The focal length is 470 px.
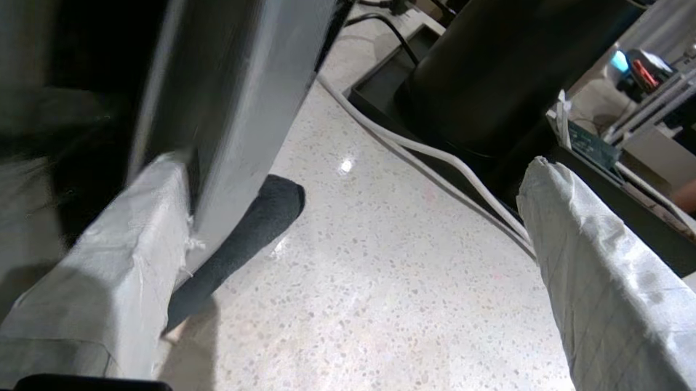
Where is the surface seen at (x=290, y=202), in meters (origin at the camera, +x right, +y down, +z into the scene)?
(-0.041, 0.005, 0.328)

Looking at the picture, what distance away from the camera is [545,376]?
355 millimetres

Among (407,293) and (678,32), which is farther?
(678,32)

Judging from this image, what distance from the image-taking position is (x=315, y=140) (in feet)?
1.32

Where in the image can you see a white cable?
[431,152]

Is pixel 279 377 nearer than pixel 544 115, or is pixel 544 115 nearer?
pixel 279 377

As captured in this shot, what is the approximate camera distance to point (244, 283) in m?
0.29

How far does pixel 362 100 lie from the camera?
459 mm

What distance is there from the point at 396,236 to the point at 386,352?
0.329 ft

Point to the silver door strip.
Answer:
[257, 75]

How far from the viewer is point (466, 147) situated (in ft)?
1.52

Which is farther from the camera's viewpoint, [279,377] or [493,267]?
[493,267]

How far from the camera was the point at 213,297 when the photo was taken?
10.68 inches

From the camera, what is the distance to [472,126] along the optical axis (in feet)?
1.47

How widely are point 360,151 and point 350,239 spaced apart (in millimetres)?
103

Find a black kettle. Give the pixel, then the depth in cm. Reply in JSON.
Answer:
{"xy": [503, 54], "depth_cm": 40.1}

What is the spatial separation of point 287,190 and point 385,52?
29.4 cm

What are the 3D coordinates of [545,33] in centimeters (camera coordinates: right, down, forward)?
(15.7, -13.0, 38.1)

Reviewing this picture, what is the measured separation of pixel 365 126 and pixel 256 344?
0.804 ft

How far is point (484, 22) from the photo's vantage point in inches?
15.82
